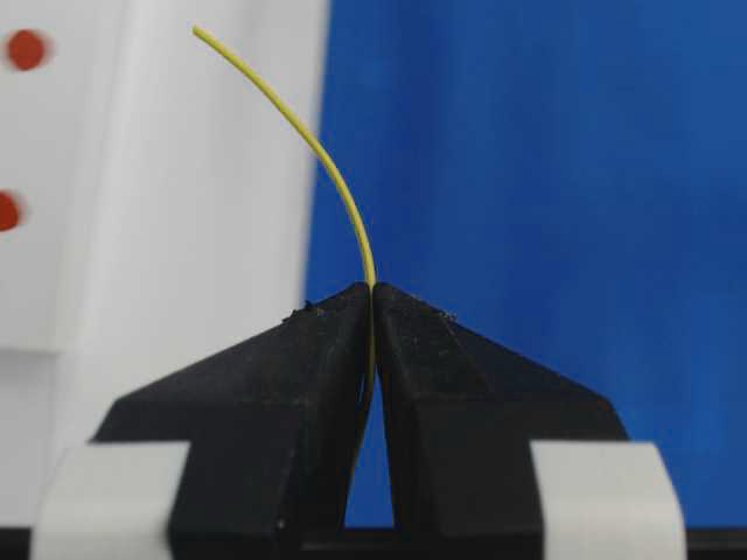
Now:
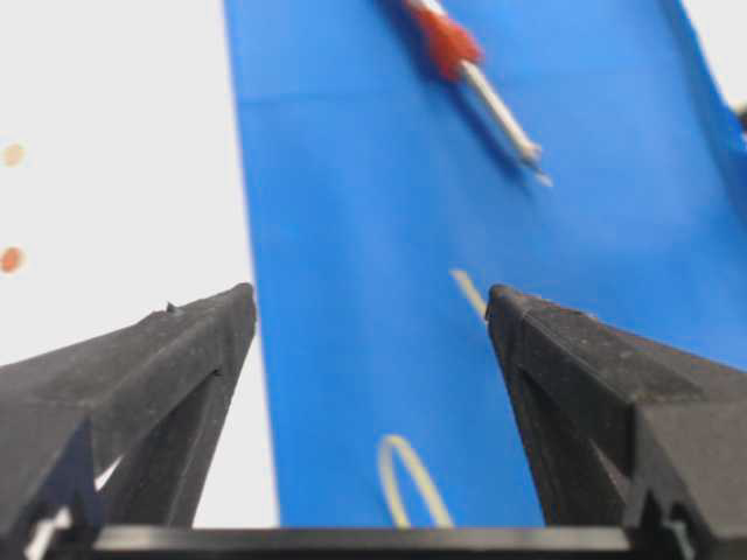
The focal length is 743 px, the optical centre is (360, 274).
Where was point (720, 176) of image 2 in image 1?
out of view
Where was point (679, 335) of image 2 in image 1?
out of view
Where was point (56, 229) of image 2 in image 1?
[99, 21]
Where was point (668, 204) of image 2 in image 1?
out of view
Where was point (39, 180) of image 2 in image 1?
out of view
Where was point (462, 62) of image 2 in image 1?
out of view
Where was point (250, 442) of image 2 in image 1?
hidden
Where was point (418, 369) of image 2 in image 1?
[500, 285]
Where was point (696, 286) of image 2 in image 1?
out of view
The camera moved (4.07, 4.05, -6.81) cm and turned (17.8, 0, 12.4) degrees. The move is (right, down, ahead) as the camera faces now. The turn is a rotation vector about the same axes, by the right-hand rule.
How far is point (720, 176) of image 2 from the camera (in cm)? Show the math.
Match in image 1: out of view, so can't triangulate
Depth ≈ 41.9 cm
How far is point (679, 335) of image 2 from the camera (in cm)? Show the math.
Match in image 1: out of view, so can't triangulate
Depth ≈ 37.8 cm
